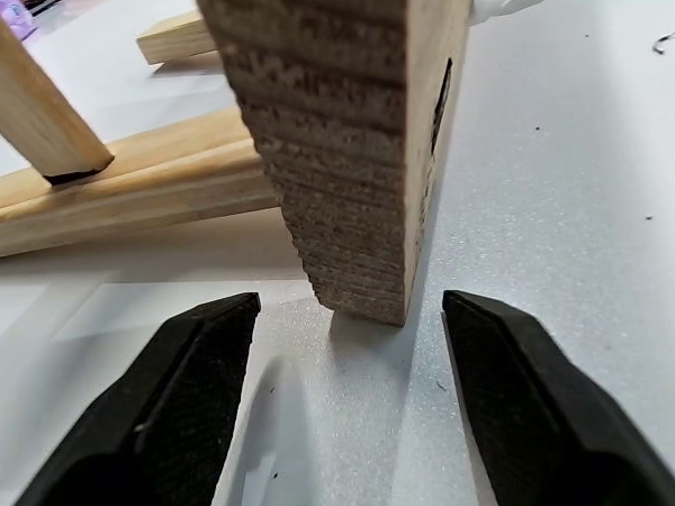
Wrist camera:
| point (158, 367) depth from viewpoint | 6.0 cm |
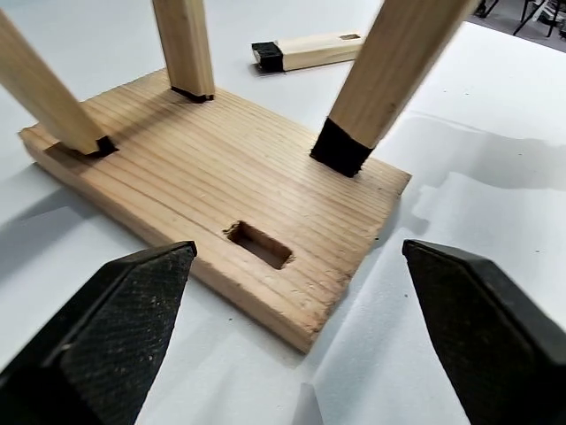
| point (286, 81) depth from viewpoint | 30.1 cm |
